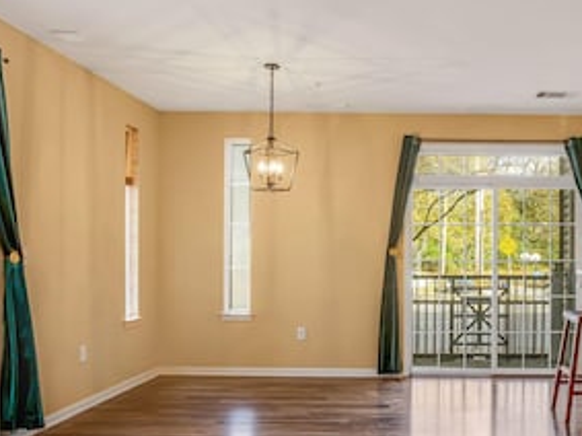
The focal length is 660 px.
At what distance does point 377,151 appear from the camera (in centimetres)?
674

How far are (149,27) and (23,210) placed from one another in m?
1.48

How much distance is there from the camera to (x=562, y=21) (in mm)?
3900

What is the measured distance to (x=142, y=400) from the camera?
19.3ft

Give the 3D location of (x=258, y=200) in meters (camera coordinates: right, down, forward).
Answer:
(-0.30, -0.18, 6.96)

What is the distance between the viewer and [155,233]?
7034 mm

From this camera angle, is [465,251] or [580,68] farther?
[465,251]

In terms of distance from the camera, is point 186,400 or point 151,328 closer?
point 186,400

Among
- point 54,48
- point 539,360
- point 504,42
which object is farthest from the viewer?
point 539,360

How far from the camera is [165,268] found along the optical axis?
7098 millimetres

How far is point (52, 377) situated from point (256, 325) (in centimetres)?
222

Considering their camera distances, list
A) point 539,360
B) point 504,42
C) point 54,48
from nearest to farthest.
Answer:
point 504,42 → point 54,48 → point 539,360

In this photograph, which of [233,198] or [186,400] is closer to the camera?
[186,400]

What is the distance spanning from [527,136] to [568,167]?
534 millimetres

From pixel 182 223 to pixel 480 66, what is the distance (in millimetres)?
3536

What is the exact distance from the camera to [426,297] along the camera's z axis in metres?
6.77

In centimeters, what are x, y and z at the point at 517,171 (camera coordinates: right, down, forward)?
(236, -48, 658)

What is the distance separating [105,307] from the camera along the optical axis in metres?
5.97

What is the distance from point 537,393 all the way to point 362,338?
1.86 meters

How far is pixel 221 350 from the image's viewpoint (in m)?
6.96

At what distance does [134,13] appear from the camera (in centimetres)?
427

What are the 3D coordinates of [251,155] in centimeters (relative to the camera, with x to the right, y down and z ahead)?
(-36, -63, 688)

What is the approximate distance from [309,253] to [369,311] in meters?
0.85
